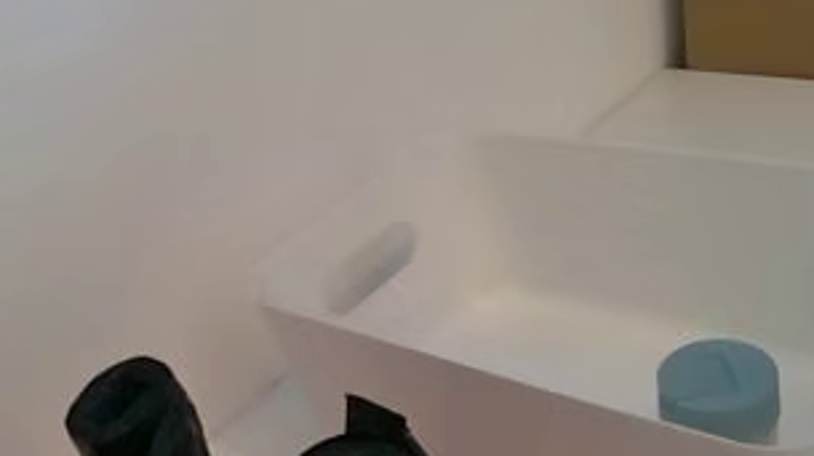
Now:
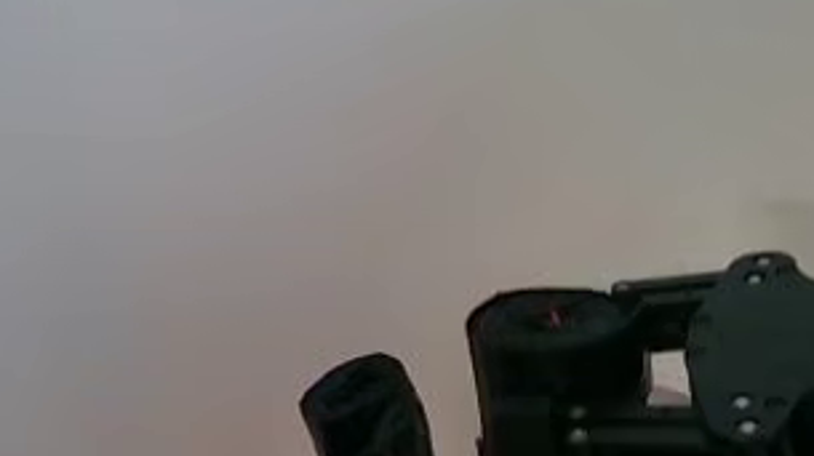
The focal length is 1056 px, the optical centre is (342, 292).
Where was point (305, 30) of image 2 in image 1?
out of view
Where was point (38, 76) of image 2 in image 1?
out of view
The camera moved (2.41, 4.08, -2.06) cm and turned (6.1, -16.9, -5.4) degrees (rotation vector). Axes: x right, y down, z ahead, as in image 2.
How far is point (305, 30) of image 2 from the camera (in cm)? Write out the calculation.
Same point in image 1: out of view, so can't triangulate
Estimated depth ≈ 53.5 cm
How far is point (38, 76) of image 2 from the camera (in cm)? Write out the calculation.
Same point in image 1: out of view, so can't triangulate
Estimated depth ≈ 47.6 cm
